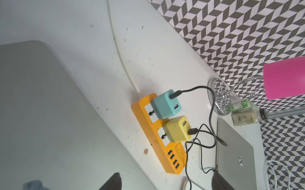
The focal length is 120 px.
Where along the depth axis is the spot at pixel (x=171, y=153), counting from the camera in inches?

9.7

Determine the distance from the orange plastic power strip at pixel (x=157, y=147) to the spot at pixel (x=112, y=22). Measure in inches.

11.4

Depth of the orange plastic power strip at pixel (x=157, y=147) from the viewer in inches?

9.7

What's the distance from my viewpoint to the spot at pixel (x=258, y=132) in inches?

27.7

